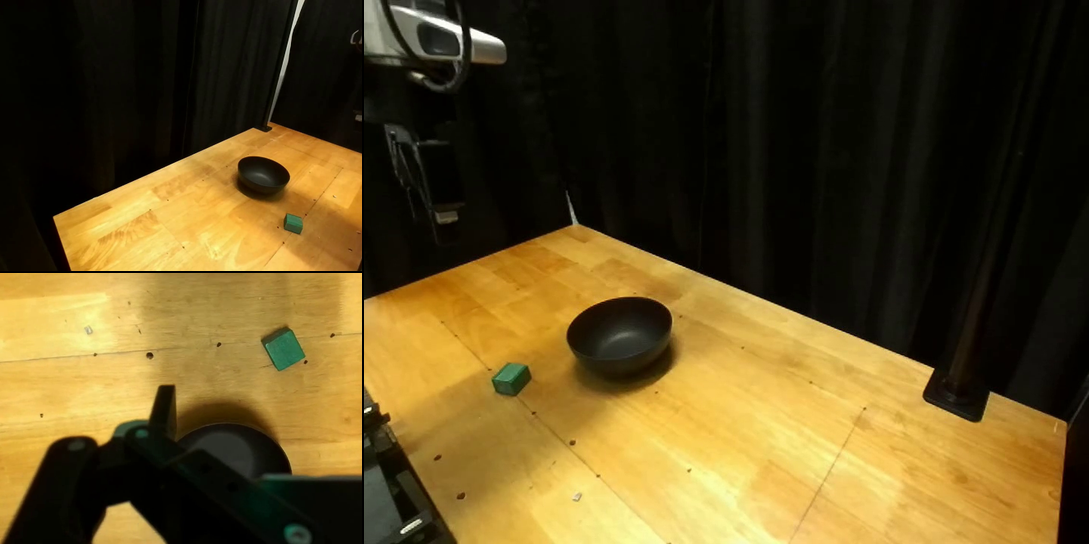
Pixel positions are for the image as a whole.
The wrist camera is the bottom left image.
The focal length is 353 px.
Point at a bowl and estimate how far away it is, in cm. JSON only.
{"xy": [232, 446], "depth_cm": 50.0}
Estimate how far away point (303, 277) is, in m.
0.441
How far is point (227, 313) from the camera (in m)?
0.449
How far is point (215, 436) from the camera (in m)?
0.496
